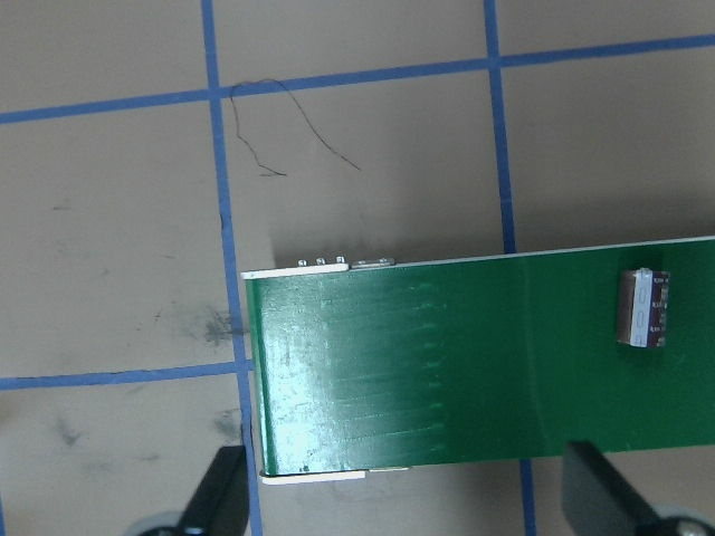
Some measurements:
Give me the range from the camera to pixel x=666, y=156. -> The depth is 43.4 cm.
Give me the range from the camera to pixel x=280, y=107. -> The depth is 44.9 cm.
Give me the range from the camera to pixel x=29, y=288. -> The depth is 46.5 cm.
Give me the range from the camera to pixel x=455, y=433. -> The depth is 38.2 cm.
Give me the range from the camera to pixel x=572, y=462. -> The depth is 13.8 cm.
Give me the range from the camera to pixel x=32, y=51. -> The depth is 45.7 cm.
